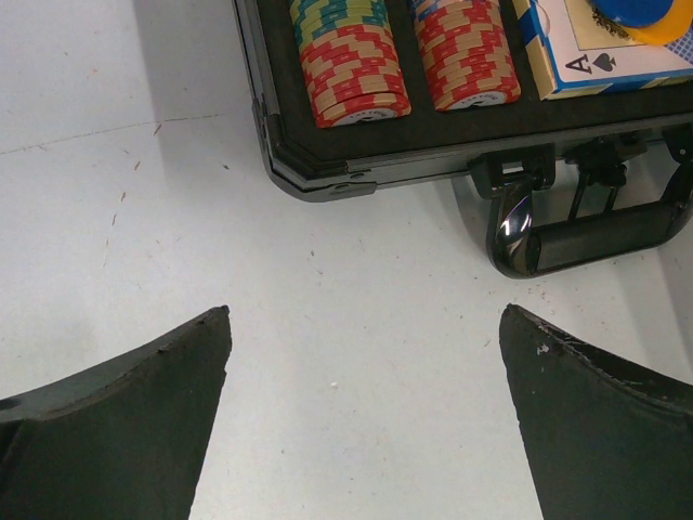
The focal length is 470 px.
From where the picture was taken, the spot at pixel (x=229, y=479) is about 20.5 cm away.
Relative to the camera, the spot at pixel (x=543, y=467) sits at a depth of 11.1 cm.
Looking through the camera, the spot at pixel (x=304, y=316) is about 22.2 cm away.
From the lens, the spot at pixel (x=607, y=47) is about 20.4 cm away.
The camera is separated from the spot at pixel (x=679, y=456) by 6.1 cm.
